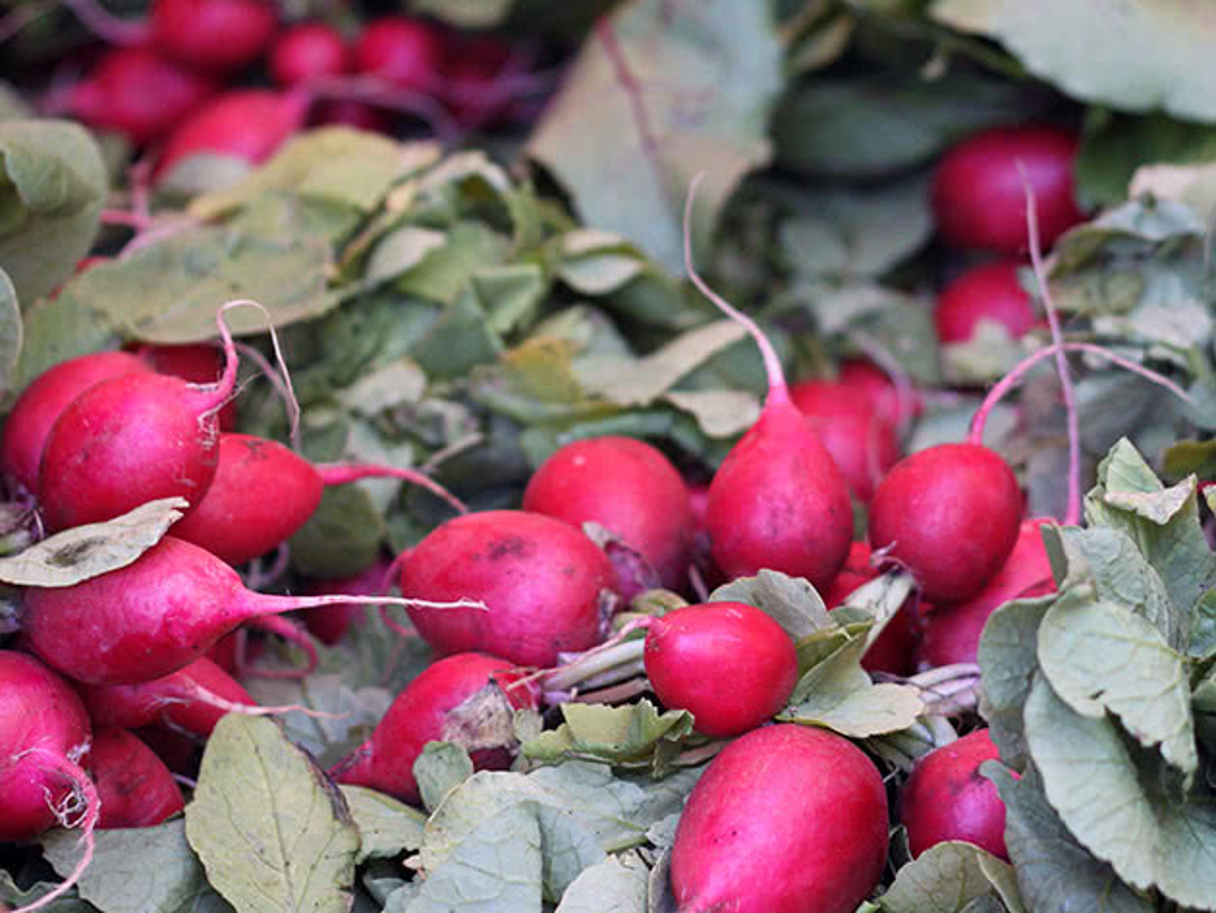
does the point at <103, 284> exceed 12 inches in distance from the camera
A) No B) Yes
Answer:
B
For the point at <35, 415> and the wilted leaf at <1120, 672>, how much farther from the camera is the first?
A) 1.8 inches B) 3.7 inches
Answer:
B
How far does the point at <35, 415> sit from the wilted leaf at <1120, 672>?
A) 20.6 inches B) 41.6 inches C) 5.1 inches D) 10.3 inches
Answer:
D
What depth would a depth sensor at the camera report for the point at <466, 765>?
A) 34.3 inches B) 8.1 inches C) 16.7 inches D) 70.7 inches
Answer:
C
